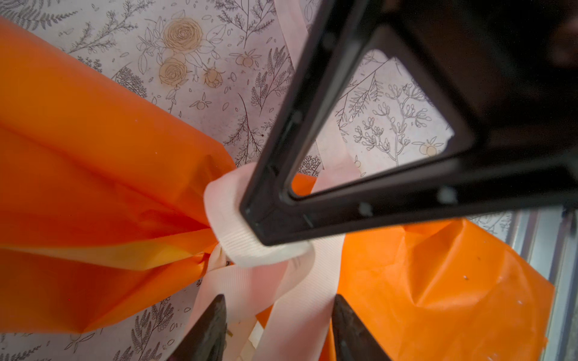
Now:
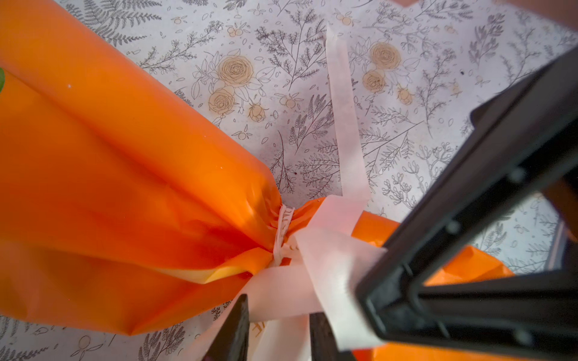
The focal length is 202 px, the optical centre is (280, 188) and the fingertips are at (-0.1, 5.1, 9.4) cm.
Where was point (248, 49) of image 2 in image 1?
[194, 8]
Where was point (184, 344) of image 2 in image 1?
[175, 318]
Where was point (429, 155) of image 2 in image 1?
[399, 93]
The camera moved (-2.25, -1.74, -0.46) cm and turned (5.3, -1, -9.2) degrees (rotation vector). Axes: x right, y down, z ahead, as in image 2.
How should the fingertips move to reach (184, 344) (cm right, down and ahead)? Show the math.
Match in image 1: (175, 318)
Lens distortion: small
Without the rotation = (175, 318) rotated by (-5.3, 1, 9.2) degrees = (151, 325)
Disparity in x = 151 - 184 = -33 px
Pixels from centre = 151 - 280 = -129 px
Depth = (focal length * move right - pixels from centre * move ahead) / disparity = (202 * (-2.25) - (-129) * (-0.46)) / (-33) = (-454.5 - 59.34) / (-33) = -513.84 / (-33) = 15.6 cm
Right of the camera ≈ -7.3 cm
Down from the camera ≈ 11.2 cm
Offset = (right, down, depth) - fingertips = (-7.3, 11.2, 15.6) - (-0.1, 5.1, 9.4) = (-7.2, 6.1, 6.2) cm
Is that point where the fingertips would close? no
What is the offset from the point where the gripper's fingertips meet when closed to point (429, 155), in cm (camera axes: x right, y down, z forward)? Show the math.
Match in image 1: (399, 93)
Lens distortion: small, but non-square pixels can throw off triangulation
Depth by eye ≈ 21.9 cm
Right of the camera ≈ 16.2 cm
Down from the camera ≈ -3.4 cm
Offset = (right, down, depth) - fingertips = (16.2, -3.4, 21.9) - (-0.1, 5.1, 9.4) = (16.3, -8.5, 12.5) cm
Is that point where the fingertips would close? no
